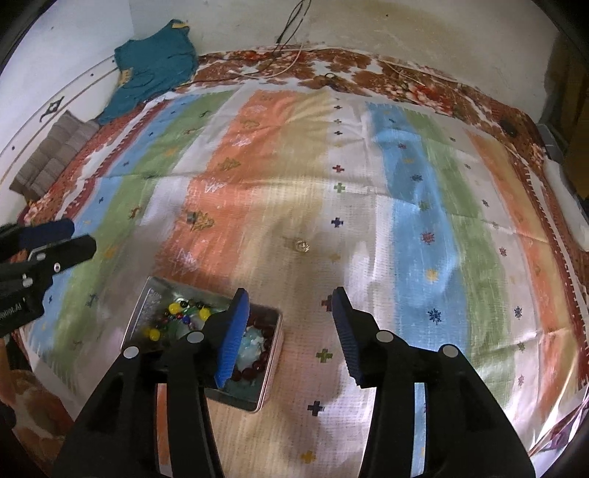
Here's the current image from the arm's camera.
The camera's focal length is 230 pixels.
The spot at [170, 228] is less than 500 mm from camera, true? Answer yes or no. yes
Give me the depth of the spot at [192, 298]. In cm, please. around 21.9 cm
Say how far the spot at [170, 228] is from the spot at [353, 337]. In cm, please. around 30.0 cm
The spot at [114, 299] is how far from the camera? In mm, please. around 228 mm
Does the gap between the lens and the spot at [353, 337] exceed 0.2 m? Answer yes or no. no
